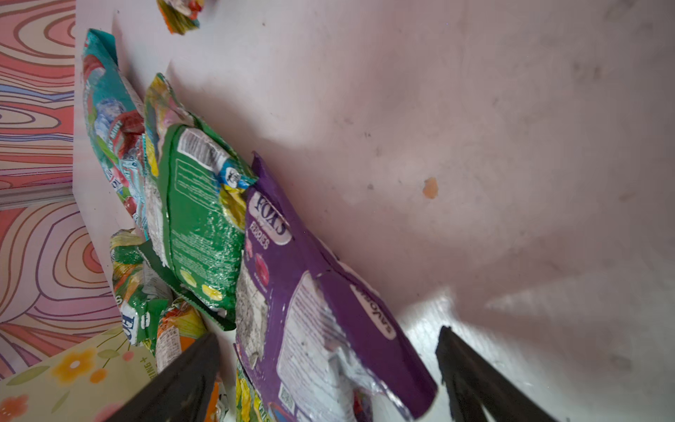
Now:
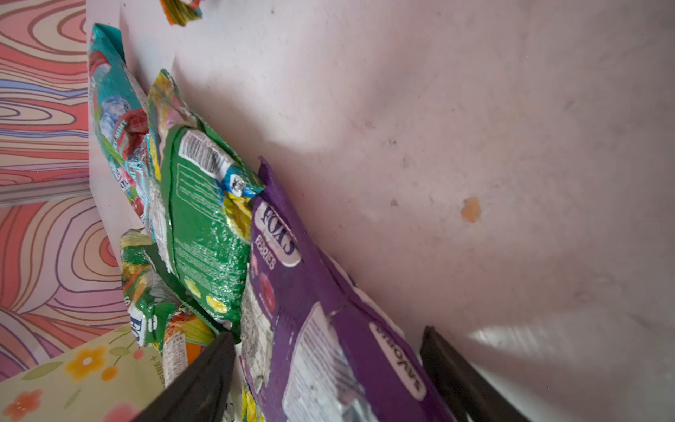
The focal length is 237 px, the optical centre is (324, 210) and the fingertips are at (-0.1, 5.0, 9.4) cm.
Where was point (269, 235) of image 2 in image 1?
[262, 220]
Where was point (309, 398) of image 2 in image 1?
[300, 354]
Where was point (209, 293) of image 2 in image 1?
[205, 282]
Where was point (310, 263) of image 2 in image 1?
[299, 240]
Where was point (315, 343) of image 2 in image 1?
[305, 305]
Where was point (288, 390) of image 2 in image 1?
[282, 354]
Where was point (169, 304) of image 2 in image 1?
[161, 300]
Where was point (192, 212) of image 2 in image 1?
[190, 204]
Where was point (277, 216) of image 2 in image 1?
[269, 203]
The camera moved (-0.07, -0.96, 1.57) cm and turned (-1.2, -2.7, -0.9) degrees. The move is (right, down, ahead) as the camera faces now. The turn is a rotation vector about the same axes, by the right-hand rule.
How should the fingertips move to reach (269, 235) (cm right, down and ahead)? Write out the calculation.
Same point in image 1: (262, 220)
Lens distortion: small
With the camera's turn undone = (262, 220) rotated by (1.2, 2.7, 0.9) degrees = (274, 214)
Disparity in y = 214 - 235 = -21 px
Pixels from centre = 214 - 210 = 4 px
Depth = (focal length * move down - pixels from centre * move ahead) / disparity = (237 * (-0.96) - 4 * 1.57) / (-21) = (-227.52 - 6.28) / (-21) = -233.8 / (-21) = 11.1 cm
Right of the camera = (x - centre x) * depth / focal length = (269 - 324) * 11.1 / 237 = -2.6 cm
Down from the camera = (y - centre y) * depth / focal length = (235 - 210) * 11.1 / 237 = 1.2 cm
Offset = (right, down, depth) - fingertips = (-2.6, 1.2, 11.1) - (-0.1, 5.0, 9.4) = (-2.5, -3.8, 1.7) cm
Is that point where the fingertips would close? no
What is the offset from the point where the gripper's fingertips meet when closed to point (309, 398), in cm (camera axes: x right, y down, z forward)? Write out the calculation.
Same point in image 1: (300, 354)
Lens distortion: small
With the camera's turn undone = (300, 354) rotated by (1.2, 2.7, 0.9) degrees = (309, 346)
Disparity in y = 346 - 398 = -52 px
Pixels from centre = 346 - 210 = 136 px
Depth = (focal length * move down - pixels from centre * move ahead) / disparity = (237 * (-0.96) - 136 * 1.57) / (-52) = (-227.52 - 213.52) / (-52) = -441.04 / (-52) = 8.5 cm
Right of the camera: about -0.5 cm
Down from the camera: about 6.3 cm
Offset = (right, down, depth) - fingertips = (-0.5, 6.3, 8.5) - (-0.1, 5.0, 9.4) = (-0.4, 1.3, -0.9) cm
Is that point where the fingertips would close? yes
